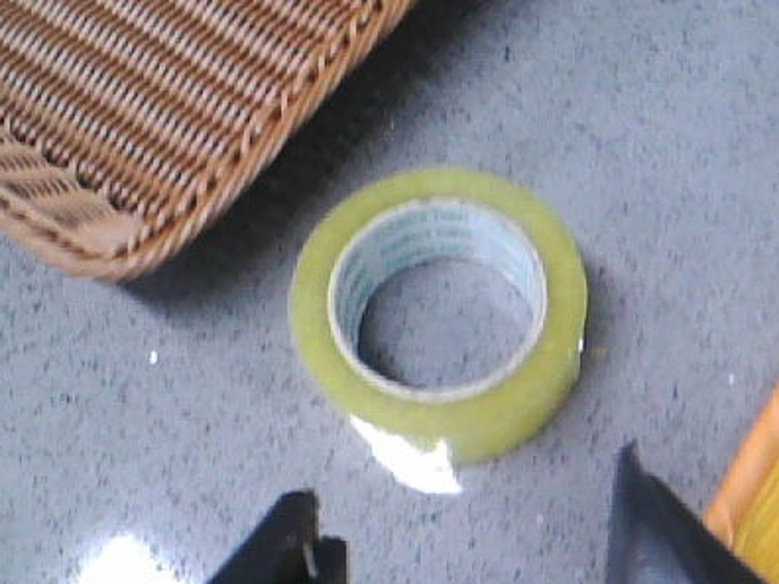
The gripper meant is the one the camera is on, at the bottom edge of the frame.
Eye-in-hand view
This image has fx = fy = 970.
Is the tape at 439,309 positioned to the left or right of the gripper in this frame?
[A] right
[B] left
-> [B]
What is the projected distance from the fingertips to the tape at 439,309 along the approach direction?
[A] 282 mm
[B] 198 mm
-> [A]
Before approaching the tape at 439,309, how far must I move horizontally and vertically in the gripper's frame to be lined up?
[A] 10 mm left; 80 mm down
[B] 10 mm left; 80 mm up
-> [A]
